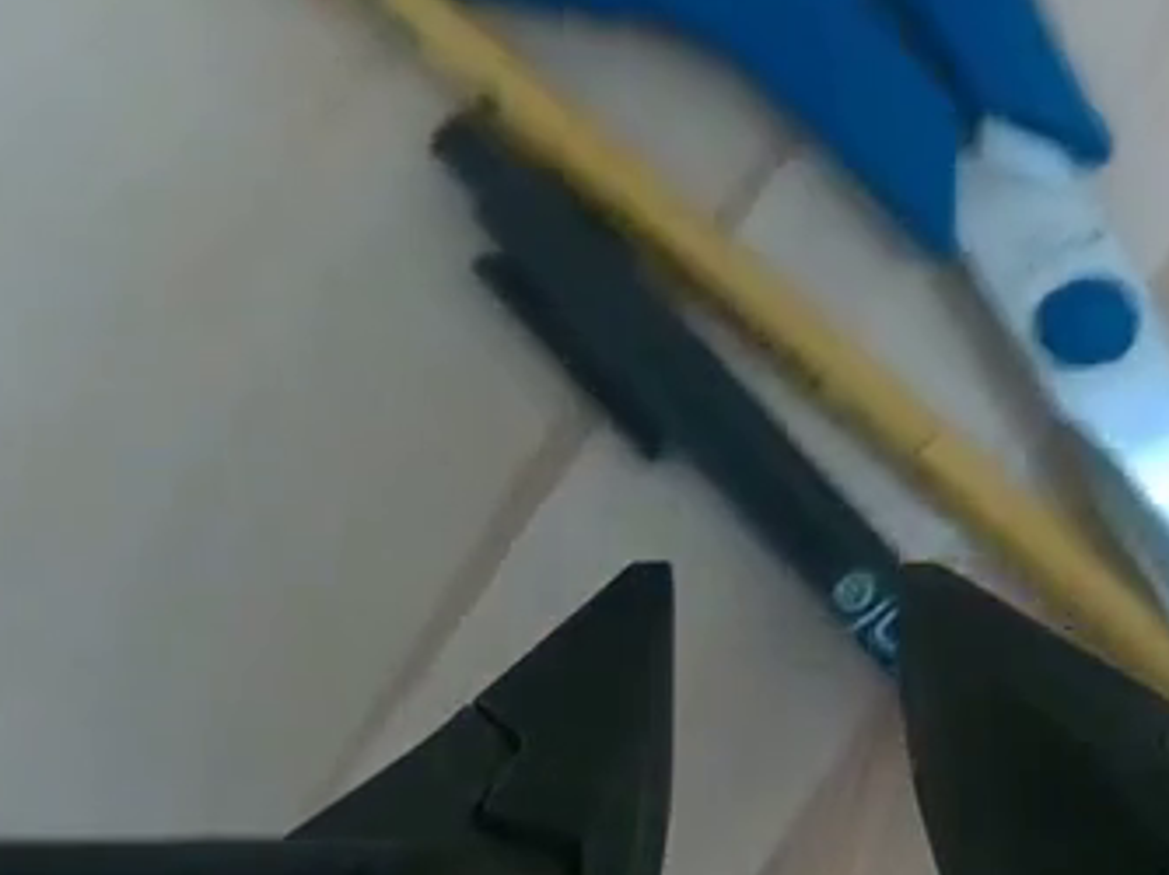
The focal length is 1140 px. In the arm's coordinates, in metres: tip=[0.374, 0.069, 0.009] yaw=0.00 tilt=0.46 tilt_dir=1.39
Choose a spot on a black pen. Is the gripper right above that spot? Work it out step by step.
Black pen: at (673, 407)
Going straight down, the gripper lands at: (758, 596)
Offset right in the image ≈ -0.010 m
Offset up in the image ≈ 0.021 m
Image right, in the arm's axes = (cos(yaw), sin(yaw)) = (cos(0.00), sin(0.00)) = (1.000, 0.000)
Image up, in the arm's axes = (-sin(yaw), cos(yaw)) = (0.000, 1.000)
Move = offset right · image right + offset up · image up = -0.010 · (1.000, 0.000) + 0.021 · (0.000, 1.000) = (-0.010, 0.021) m
Goal = tip + move = (0.374, 0.069) + (-0.010, 0.021) = (0.364, 0.090) m
Length of the move = √((-0.010)² + 0.021²) = 0.023 m
Lined up (within 0.02 m)? 0.023 ≥ 0.02, so no
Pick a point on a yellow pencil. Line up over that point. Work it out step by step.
Yellow pencil: at (722, 292)
Going straight down, the gripper lands at: (758, 596)
Offset right in the image ≈ -0.004 m
Offset up in the image ≈ 0.034 m
Image right, in the arm's axes = (cos(yaw), sin(yaw)) = (cos(0.00), sin(0.00)) = (1.000, 0.000)
Image up, in the arm's axes = (-sin(yaw), cos(yaw)) = (0.000, 1.000)
Move = offset right · image right + offset up · image up = -0.004 · (1.000, 0.000) + 0.034 · (0.000, 1.000) = (-0.004, 0.034) m
Goal = tip + move = (0.374, 0.069) + (-0.004, 0.034) = (0.370, 0.103) m
Length of the move = √((-0.004)² + 0.034²) = 0.034 m
Lined up before the move (within 0.02 m)? 0.034 ≥ 0.02, so no
